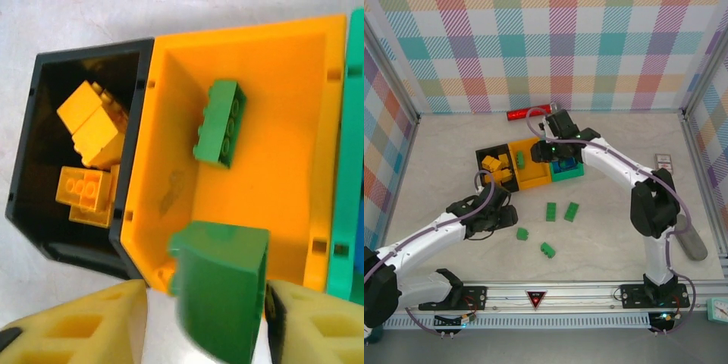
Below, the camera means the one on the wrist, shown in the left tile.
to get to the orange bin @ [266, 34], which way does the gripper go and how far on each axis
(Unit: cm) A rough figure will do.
right 4 centimetres / up 7 centimetres / forward 13 centimetres
